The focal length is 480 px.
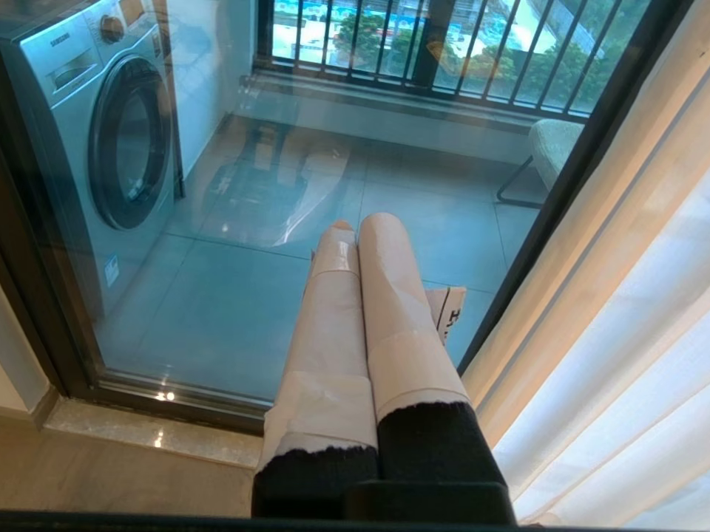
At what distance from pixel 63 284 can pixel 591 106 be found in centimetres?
99.3

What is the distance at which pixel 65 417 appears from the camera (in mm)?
1185

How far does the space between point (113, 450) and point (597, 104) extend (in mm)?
1266

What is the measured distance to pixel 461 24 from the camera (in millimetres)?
582

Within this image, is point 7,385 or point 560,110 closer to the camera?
point 560,110

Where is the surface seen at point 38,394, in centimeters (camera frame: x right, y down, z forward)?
(-80.3, 32.7, 113.3)

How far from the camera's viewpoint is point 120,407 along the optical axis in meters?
1.235

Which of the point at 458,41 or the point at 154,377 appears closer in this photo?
the point at 458,41

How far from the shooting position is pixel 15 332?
3.305 ft

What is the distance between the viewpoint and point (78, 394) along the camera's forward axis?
1205mm

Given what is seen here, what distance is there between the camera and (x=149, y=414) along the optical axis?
1.244m

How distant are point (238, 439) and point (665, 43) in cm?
119.8

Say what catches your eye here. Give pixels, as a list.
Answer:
- rounded steel-grey washing machine (94, 140)

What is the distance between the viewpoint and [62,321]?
3.277 feet

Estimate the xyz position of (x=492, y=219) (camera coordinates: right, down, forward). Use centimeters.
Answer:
(21.8, -7.5, 77.8)

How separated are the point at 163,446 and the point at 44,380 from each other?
13.73 inches

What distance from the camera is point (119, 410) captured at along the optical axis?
123.7 cm
